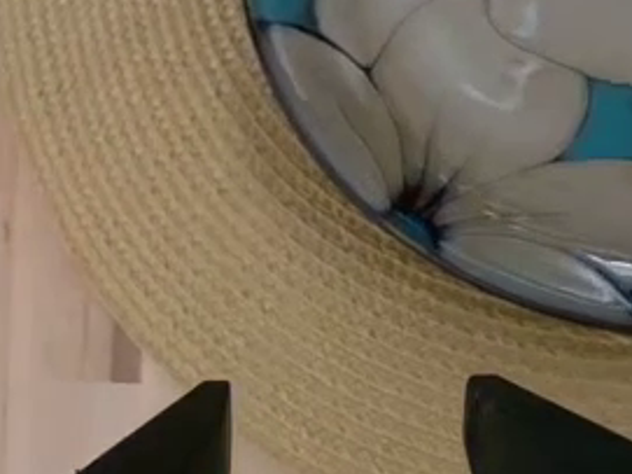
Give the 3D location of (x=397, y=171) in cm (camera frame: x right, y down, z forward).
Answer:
(1.9, -1.5, 18.3)

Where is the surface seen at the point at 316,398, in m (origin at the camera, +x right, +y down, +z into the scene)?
(0.000, 0.043, 0.199)

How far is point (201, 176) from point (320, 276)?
0.046 m

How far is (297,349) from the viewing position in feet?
0.661

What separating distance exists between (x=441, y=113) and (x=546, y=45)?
30 millimetres

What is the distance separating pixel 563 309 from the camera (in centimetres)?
16.4

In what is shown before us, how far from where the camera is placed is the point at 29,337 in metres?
0.223

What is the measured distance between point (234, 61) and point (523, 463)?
0.524 ft

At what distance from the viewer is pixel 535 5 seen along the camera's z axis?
0.192 metres

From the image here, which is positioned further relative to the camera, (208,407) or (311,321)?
(311,321)

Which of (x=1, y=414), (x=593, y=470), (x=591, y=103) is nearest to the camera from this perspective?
(x=593, y=470)

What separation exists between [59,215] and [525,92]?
0.137 m

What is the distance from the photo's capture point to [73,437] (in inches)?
8.46

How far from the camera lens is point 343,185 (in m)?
0.179

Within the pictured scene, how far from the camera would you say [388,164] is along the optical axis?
0.183 meters

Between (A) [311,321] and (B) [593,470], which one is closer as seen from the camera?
(B) [593,470]

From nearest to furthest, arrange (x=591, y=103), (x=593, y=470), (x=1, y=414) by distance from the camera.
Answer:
1. (x=593, y=470)
2. (x=591, y=103)
3. (x=1, y=414)

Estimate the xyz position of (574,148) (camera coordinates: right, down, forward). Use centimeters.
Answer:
(6.1, -2.1, 18.3)

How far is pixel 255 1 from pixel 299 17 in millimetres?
12

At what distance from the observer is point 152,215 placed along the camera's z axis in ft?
0.714

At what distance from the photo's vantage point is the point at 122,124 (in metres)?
0.224

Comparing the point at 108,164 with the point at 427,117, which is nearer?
the point at 427,117
